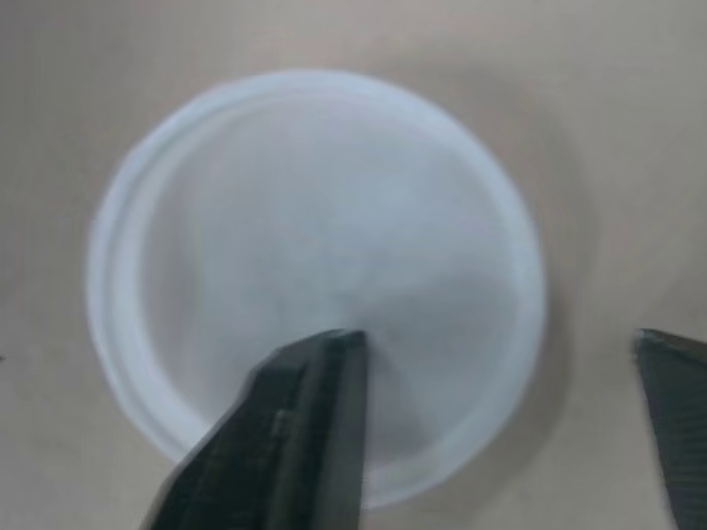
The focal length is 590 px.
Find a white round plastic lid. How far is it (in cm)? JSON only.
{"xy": [297, 205], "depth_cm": 9.7}
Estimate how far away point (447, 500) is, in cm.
9.7
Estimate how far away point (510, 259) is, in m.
0.096
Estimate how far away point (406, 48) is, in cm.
9.3
